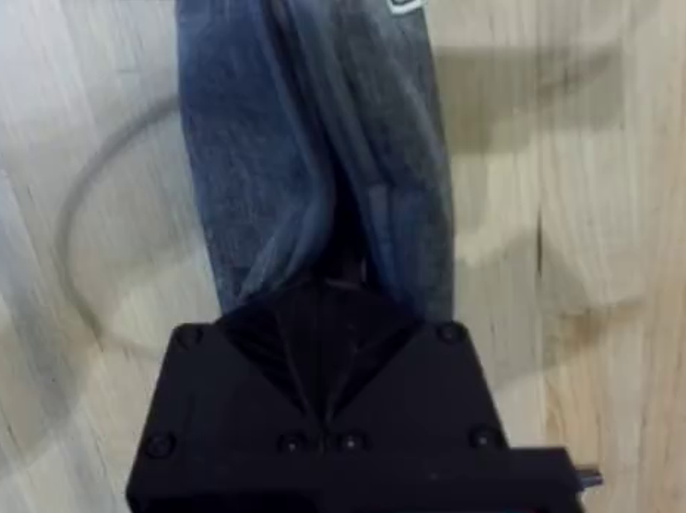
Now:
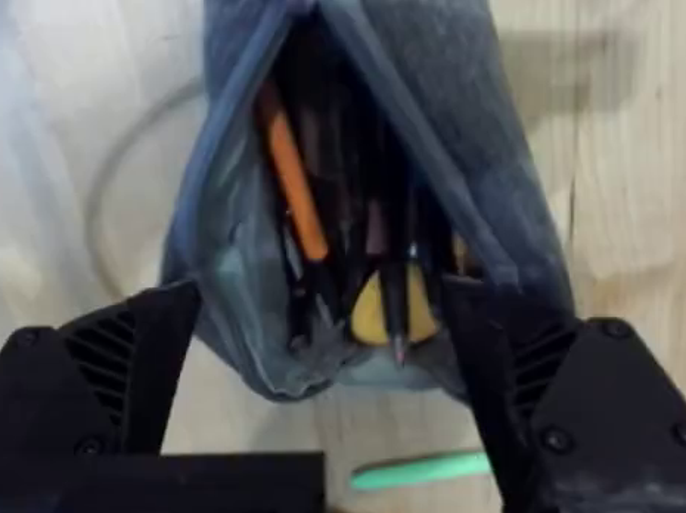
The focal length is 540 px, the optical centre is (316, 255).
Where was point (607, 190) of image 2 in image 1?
[574, 224]
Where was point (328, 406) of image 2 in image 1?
hidden
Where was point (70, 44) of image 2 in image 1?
[20, 79]
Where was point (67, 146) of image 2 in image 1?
[18, 183]
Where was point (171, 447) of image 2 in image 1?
hidden
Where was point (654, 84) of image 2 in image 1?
[616, 117]
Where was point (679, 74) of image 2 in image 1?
[641, 107]
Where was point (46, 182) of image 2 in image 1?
out of view
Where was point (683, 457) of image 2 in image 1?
on the gripper
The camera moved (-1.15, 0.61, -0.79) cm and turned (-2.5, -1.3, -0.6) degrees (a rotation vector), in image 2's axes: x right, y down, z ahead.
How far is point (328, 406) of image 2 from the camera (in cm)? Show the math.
Same point in image 1: hidden, so can't triangulate
Estimated depth ≈ 29.1 cm
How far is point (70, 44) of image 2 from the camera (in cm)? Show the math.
Same point in image 1: (20, 79)
Lens distortion: small
Corrected for the turn = (20, 79) rotated by (2.5, 1.3, 0.6) degrees = (33, 52)
Parallax in x = 33 − 70 = -37 px
Pixels from centre = 33 − 316 = -283 px
Depth = (focal length × move right − pixels from centre × move ahead) / parallax = (540 × (-1.15) − (-283) × (-0.79)) / (-37) = (-621 − 223.57) / (-37) = -844.57 / (-37) = 22.8 cm
